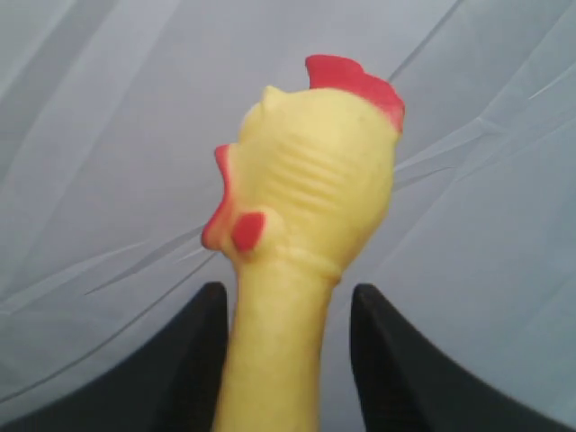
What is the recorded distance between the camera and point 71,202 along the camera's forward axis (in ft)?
0.96

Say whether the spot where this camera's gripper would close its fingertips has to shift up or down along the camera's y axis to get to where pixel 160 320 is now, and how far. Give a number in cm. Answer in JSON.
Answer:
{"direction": "down", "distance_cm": 6.9}

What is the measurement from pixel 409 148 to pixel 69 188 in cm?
25.3

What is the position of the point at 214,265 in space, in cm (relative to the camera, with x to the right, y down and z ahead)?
(-5.8, 5.6, 35.4)

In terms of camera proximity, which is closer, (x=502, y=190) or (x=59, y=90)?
(x=59, y=90)

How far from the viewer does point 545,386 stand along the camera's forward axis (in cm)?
60.9

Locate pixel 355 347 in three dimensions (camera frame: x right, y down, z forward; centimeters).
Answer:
(1.7, 3.9, 11.3)

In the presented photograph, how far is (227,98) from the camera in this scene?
291 millimetres

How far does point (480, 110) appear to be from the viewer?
1.203ft

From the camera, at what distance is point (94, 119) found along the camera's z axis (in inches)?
10.71

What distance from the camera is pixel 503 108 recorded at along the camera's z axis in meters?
0.38

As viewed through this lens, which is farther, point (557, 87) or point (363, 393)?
point (557, 87)

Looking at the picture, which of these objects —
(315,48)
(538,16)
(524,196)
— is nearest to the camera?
(315,48)

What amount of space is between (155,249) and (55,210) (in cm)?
7.2

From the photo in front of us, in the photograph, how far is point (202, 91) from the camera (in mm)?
284

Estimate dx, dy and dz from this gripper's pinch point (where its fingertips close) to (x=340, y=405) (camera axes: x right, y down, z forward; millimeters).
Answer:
(55, 190, 351)

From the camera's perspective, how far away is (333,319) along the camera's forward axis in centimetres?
42.2

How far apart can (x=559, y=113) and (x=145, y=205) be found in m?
0.36

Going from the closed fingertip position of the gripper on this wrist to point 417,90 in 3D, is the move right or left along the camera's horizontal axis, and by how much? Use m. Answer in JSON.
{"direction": "right", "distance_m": 0.097}

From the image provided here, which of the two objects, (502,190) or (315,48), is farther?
(502,190)

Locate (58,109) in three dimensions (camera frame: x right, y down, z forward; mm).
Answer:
(-134, -51, 264)

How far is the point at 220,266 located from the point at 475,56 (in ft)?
0.84

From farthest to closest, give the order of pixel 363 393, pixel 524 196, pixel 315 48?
1. pixel 524 196
2. pixel 315 48
3. pixel 363 393

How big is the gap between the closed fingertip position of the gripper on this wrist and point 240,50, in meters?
0.20

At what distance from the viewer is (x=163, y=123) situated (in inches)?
11.27

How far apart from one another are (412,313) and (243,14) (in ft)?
1.08

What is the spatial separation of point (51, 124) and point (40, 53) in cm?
4.2
